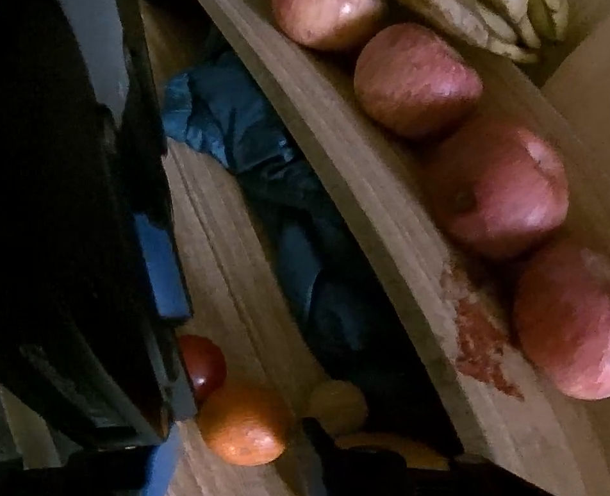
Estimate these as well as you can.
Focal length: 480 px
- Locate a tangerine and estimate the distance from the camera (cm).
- <245, 423>, 15.3 cm
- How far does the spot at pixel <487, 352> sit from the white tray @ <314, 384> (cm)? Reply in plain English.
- No white tray in view, so I can't say.
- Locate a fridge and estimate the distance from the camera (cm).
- I can't spot any fridge.
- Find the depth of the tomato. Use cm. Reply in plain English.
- Somewhere near 16.7 cm.
